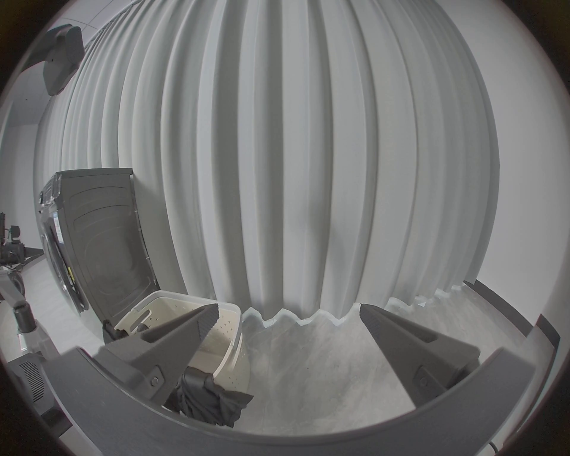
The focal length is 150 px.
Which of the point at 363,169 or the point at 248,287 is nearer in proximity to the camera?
the point at 363,169

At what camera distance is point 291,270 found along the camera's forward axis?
0.712 m

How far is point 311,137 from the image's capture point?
1.668 feet

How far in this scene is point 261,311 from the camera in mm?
741

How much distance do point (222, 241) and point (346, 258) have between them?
54.3 cm

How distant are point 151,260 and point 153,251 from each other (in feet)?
0.181

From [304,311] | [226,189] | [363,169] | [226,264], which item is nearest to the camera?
[363,169]

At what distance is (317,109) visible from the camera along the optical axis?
1.580 ft

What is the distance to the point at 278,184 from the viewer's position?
0.612 metres

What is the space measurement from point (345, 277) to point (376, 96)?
84.4 centimetres

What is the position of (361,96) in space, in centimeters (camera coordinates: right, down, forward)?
(29.3, -50.5, 44.4)

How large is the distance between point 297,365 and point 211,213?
0.737 meters

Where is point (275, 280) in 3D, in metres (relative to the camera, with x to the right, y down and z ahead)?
(-0.044, 0.250, 0.717)

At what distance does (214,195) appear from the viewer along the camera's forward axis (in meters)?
0.561

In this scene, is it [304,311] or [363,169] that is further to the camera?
[304,311]

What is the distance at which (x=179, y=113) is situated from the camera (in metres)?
0.497

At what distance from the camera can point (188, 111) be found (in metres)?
0.521

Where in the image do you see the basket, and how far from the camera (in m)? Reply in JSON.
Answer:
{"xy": [178, 309], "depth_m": 0.470}
